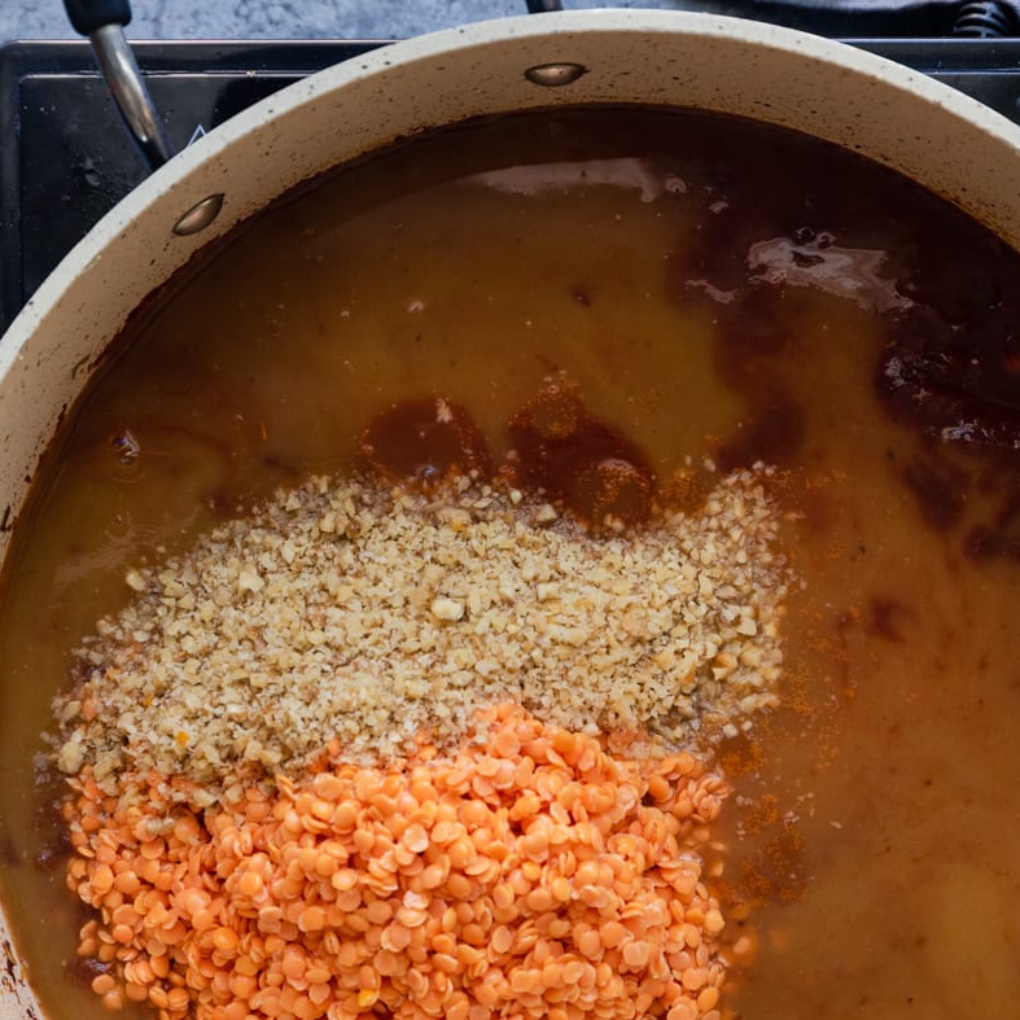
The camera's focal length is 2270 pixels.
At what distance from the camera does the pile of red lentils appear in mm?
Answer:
426 millimeters or so.
